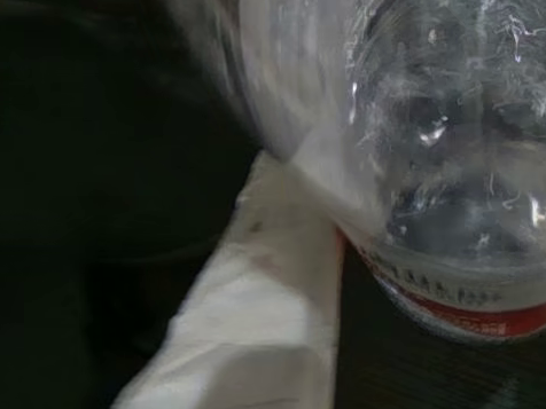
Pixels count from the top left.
depth of point (13, 322)
Give it in centimetres.

24.3 cm

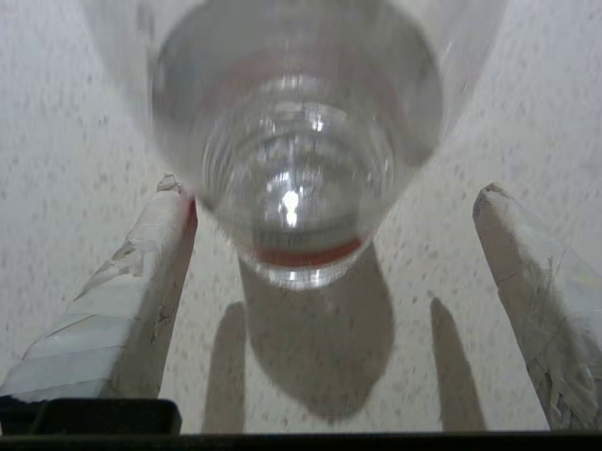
depth of point (485, 405)
Give it in centimetres.

16.2 cm

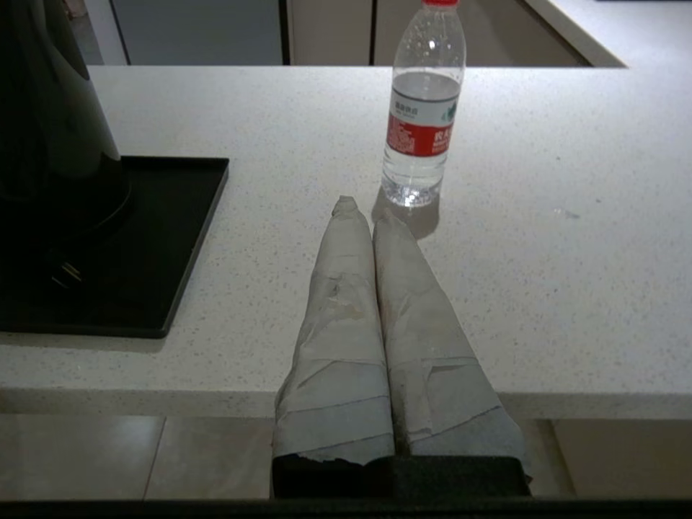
depth of point (207, 32)
Give it in centimetres.

162.6 cm

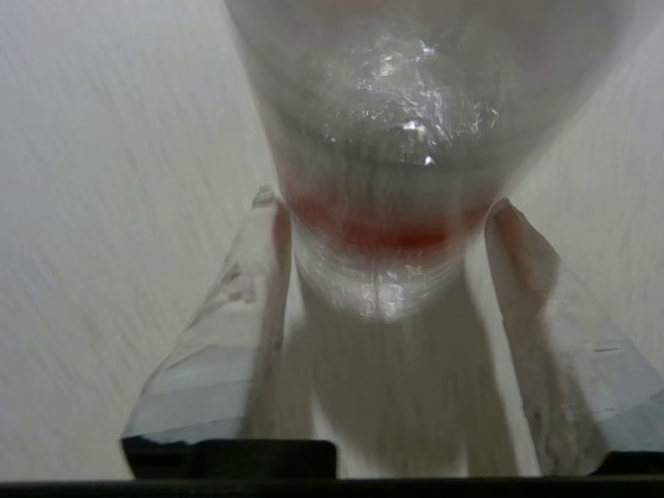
depth of point (79, 218)
Give it in centimetres.

16.6 cm

